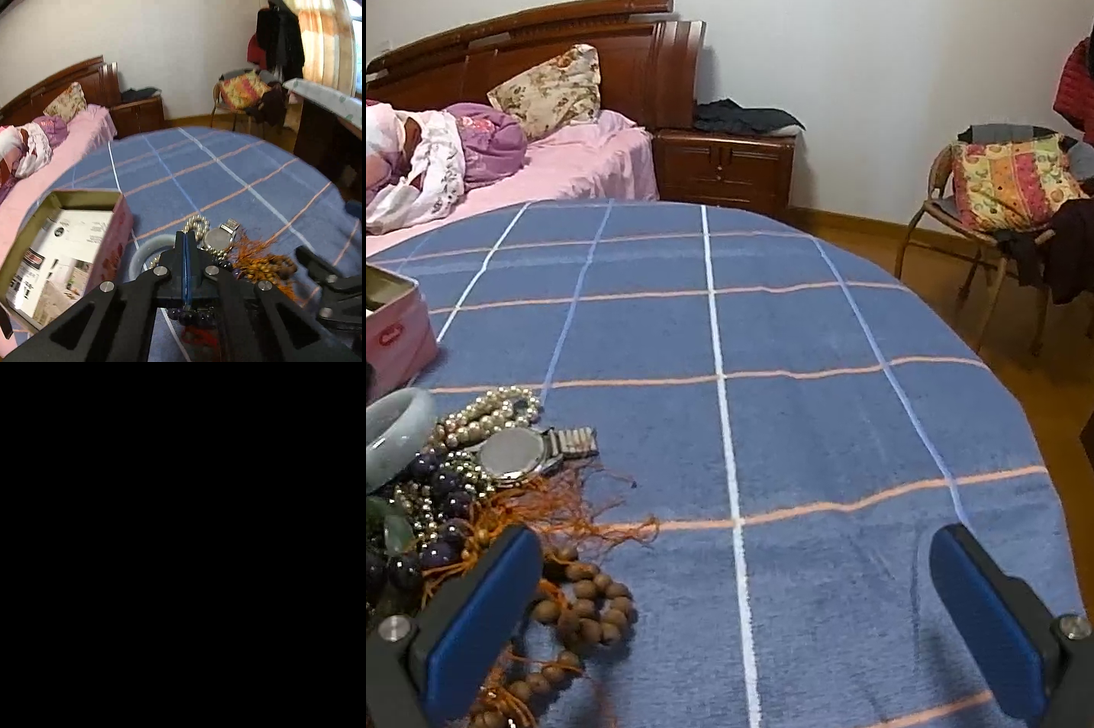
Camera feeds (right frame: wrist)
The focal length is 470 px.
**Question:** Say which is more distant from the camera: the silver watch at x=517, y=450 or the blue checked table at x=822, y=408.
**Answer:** the blue checked table

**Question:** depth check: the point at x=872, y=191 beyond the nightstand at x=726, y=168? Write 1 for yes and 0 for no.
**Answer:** 1

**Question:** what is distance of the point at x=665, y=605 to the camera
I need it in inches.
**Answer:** 5.6 in

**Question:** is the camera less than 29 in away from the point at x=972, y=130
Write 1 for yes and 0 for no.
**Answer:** 0

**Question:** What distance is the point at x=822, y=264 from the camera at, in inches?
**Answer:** 13.6 in

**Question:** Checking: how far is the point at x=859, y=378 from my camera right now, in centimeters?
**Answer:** 24.1 cm

